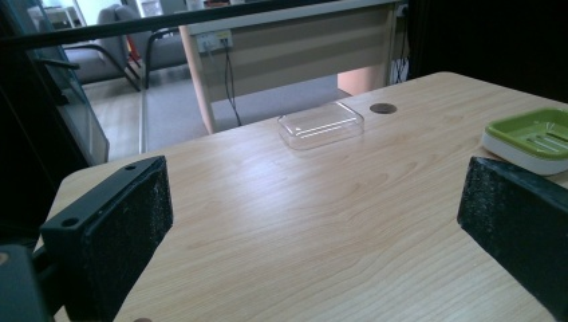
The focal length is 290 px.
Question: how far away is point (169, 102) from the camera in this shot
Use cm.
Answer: 247.2 centimetres

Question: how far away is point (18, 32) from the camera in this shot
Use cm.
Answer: 106.3 centimetres

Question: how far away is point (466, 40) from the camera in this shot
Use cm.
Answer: 113.2 centimetres

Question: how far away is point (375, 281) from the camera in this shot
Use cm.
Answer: 25.4 centimetres

